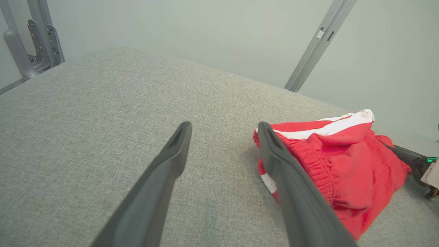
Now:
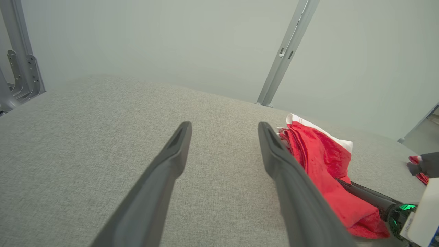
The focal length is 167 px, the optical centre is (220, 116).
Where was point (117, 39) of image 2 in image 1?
[138, 10]
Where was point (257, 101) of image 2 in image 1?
[285, 85]
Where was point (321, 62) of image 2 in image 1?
[365, 47]
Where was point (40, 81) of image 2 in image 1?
[60, 54]
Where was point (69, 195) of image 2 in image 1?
[80, 193]
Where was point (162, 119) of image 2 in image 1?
[189, 103]
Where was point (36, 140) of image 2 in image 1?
[45, 119]
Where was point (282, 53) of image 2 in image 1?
[320, 33]
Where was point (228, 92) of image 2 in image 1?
[254, 75]
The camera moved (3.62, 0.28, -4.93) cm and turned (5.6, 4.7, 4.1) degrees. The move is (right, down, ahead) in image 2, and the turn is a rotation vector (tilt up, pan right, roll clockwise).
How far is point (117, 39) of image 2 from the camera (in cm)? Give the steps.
In image 1: (138, 10)
Lens distortion: small
With the camera's turn undone = (138, 10) rotated by (-5.6, -4.7, -4.1) degrees = (118, 34)
Disparity in y = 34 - 39 = -5 px, too small to triangulate
Depth by eye ≈ 64.0 cm
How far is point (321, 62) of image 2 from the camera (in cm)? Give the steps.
In image 1: (365, 47)
Lens distortion: too large to triangulate
Depth by eye ≈ 72.9 cm
